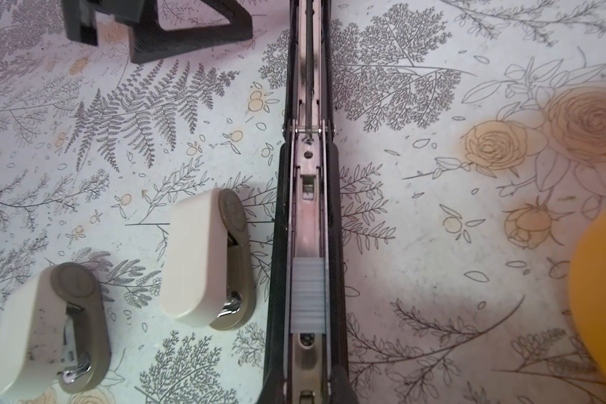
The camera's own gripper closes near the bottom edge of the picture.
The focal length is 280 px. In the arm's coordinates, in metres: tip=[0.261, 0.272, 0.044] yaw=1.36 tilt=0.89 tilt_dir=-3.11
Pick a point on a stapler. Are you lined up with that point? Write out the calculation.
Stapler: at (51, 341)
Spot straight below the gripper: (305, 383)
Gap right in the image: about -0.130 m
Gap up in the image: about 0.014 m
Image right, in the arm's axes = (cos(yaw), sin(yaw)) = (cos(1.36), sin(1.36)) = (0.209, 0.978)
Image up, in the arm's axes = (-sin(yaw), cos(yaw)) = (-0.978, 0.209)
Move = gap right * image right + gap up * image up = -0.130 * (0.209, 0.978) + 0.014 * (-0.978, 0.209) = (-0.041, -0.124) m
Goal = tip + move = (0.261, 0.272) + (-0.041, -0.124) = (0.220, 0.148) m
Length of the move = sqrt((-0.041)^2 + (-0.124)^2) = 0.131 m
Lined up (within 0.02 m)? 0.131 >= 0.02, so no
